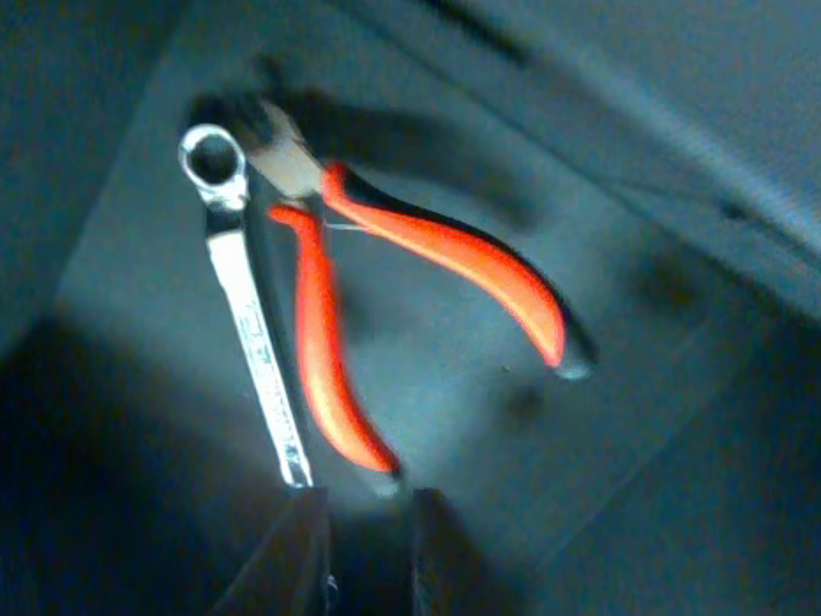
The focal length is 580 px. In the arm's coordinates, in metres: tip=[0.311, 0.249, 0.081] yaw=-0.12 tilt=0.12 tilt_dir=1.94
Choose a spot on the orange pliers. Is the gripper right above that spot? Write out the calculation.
Orange pliers: at (431, 235)
Going straight down, the gripper lands at: (387, 329)
Offset right in the image ~ 0.012 m
Offset up in the image ~ 0.034 m
Image right, in the arm's axes = (cos(yaw), sin(yaw)) = (cos(-0.12), sin(-0.12)) = (0.993, -0.120)
Image up, in the arm's axes = (-sin(yaw), cos(yaw)) = (0.120, 0.993)
Move = offset right * image right + offset up * image up = 0.012 * (0.993, -0.120) + 0.034 * (0.120, 0.993) = (0.016, 0.032) m
New position = tip + move = (0.311, 0.249) + (0.016, 0.032) = (0.327, 0.281) m
Length of the move = sqrt(0.016**2 + 0.032**2) = 0.036 m
Lined up (within 0.02 m)? 0.036 >= 0.02, so no
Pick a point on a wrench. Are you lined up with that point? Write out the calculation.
Wrench: at (210, 157)
Going straight down, the gripper lands at: (387, 329)
Offset right in the image ~ -0.051 m
Offset up in the image ~ 0.051 m
Image right, in the arm's axes = (cos(yaw), sin(yaw)) = (cos(-0.12), sin(-0.12)) = (0.993, -0.120)
Image up, in the arm's axes = (-sin(yaw), cos(yaw)) = (0.120, 0.993)
Move = offset right * image right + offset up * image up = -0.051 * (0.993, -0.120) + 0.051 * (0.120, 0.993) = (-0.045, 0.057) m
New position = tip + move = (0.311, 0.249) + (-0.045, 0.057) = (0.266, 0.306) m
Length of the move = sqrt((-0.045)**2 + 0.057**2) = 0.073 m
Lined up (within 0.02 m)? 0.073 >= 0.02, so no
